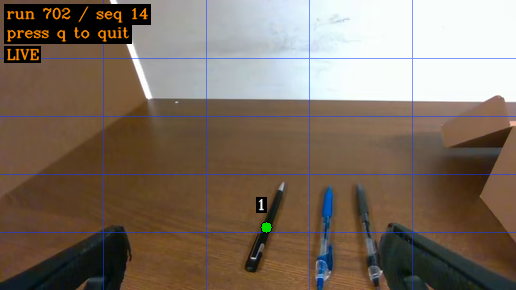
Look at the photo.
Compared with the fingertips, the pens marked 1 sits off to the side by 0.9 cm right.
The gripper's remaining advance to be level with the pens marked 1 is 16.6 cm.
